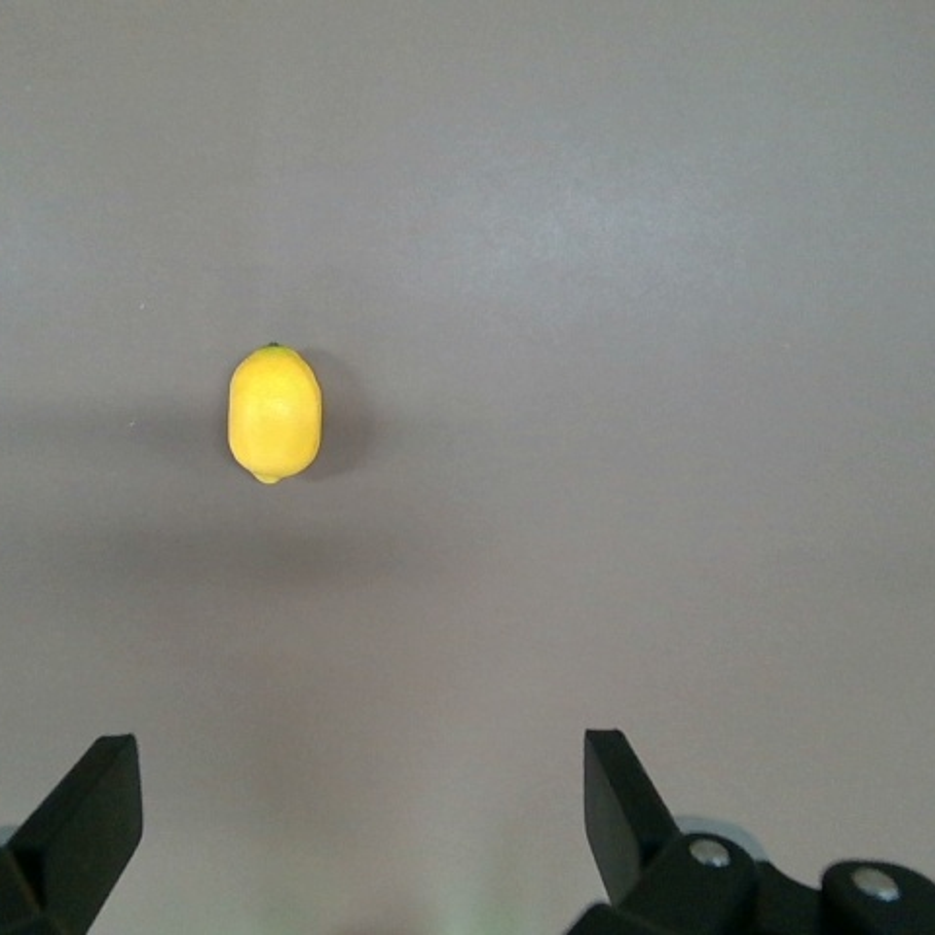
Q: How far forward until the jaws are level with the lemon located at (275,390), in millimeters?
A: 322 mm more.
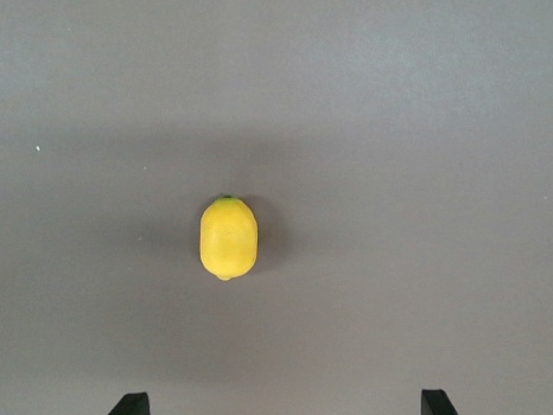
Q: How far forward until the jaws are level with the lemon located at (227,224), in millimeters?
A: 309 mm more.
